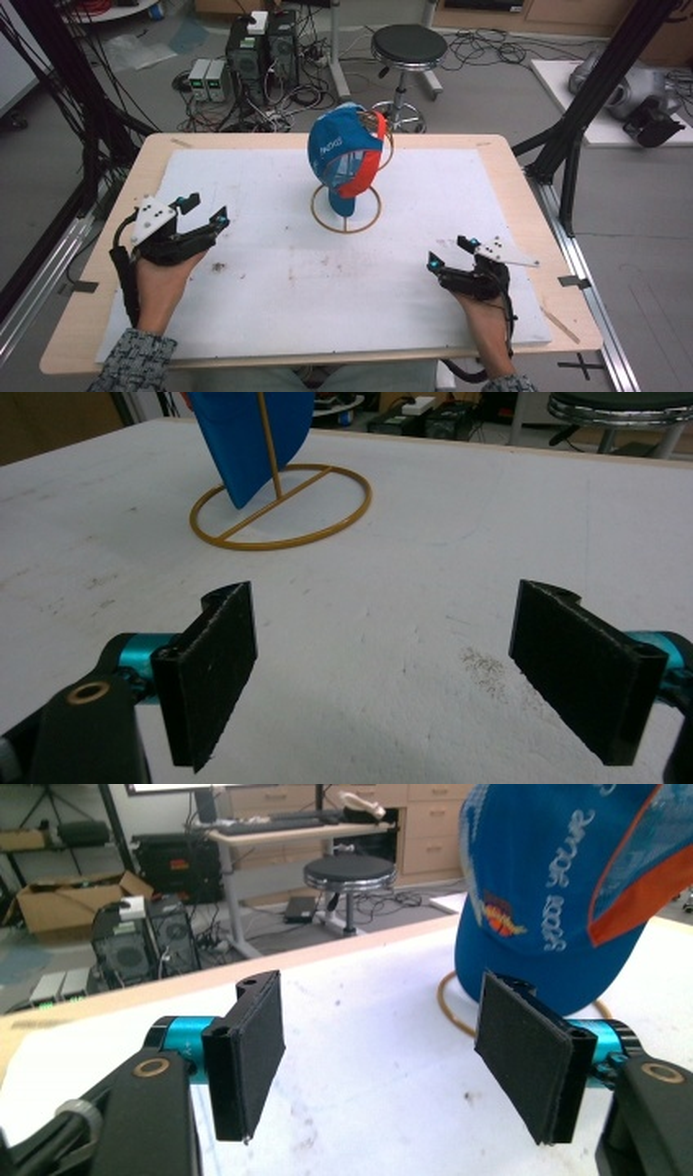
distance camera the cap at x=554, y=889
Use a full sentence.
In camera coordinates, the cap at x=554, y=889 has a depth of 0.237 m.
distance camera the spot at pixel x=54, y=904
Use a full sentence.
In camera coordinates, the spot at pixel x=54, y=904 has a depth of 1.951 m.
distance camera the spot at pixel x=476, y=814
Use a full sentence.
In camera coordinates, the spot at pixel x=476, y=814 has a depth of 0.256 m.
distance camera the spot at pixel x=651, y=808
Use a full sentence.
In camera coordinates, the spot at pixel x=651, y=808 has a depth of 0.189 m.
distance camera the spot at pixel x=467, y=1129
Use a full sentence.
In camera coordinates, the spot at pixel x=467, y=1129 has a depth of 0.231 m.
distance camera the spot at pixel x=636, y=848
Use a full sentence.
In camera coordinates, the spot at pixel x=636, y=848 has a depth of 0.205 m.
